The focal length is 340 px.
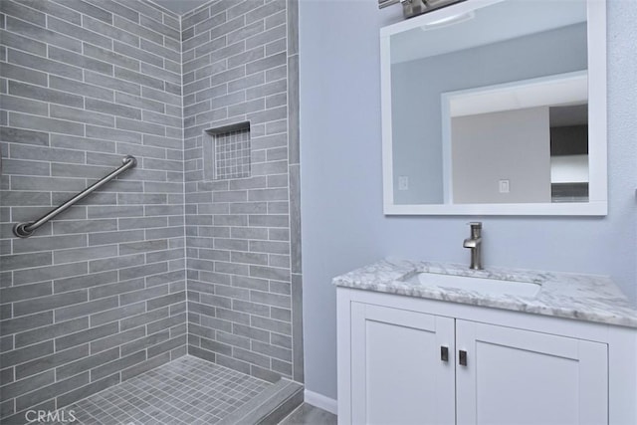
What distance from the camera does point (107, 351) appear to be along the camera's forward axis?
6.72 ft

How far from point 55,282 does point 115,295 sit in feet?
1.11

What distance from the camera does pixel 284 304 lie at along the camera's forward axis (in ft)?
6.60

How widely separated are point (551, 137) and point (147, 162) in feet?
7.42

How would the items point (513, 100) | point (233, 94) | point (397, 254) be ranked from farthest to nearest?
point (233, 94), point (397, 254), point (513, 100)

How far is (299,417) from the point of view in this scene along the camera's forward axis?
70.2 inches

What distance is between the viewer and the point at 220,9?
2.26m

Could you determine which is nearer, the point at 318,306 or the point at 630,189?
the point at 630,189

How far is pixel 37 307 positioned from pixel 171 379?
2.80 ft

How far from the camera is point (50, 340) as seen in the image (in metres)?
1.81

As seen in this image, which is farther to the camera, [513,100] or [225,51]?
[225,51]

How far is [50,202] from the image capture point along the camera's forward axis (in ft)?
5.98

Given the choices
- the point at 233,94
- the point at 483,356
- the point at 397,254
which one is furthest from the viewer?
the point at 233,94

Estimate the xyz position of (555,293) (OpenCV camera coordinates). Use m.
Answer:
(0.74, 0.25, 1.06)

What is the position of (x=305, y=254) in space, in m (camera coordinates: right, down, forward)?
(-0.08, 0.24, 1.95)

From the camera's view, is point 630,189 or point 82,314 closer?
point 630,189

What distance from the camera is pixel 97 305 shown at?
2014 mm

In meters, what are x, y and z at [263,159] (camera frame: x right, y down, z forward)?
(-0.34, -0.32, 2.07)

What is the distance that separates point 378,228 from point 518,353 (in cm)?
83

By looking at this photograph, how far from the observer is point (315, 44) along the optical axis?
1884 millimetres

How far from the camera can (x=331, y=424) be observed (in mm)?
1719

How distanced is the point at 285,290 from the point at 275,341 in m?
0.33

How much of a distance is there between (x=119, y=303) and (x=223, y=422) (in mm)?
1049
